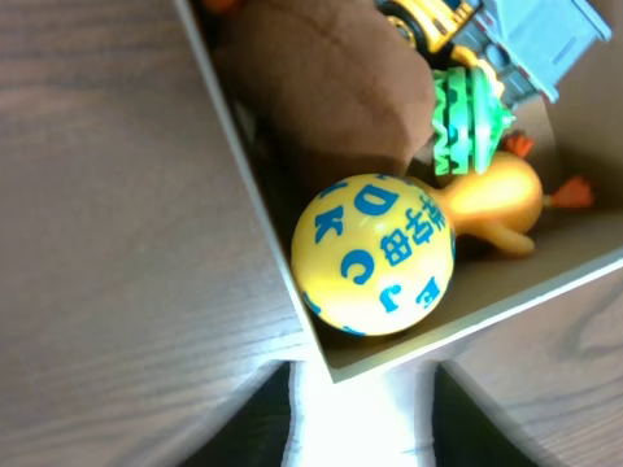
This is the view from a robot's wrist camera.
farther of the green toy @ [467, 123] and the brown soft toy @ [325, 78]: the green toy
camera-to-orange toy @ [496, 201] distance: 0.206 metres
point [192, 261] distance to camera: 0.246 metres
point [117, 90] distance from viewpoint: 0.238 metres
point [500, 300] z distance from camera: 0.160 metres
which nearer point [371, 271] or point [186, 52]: point [371, 271]
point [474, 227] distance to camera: 0.209 metres
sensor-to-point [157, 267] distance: 0.245 metres
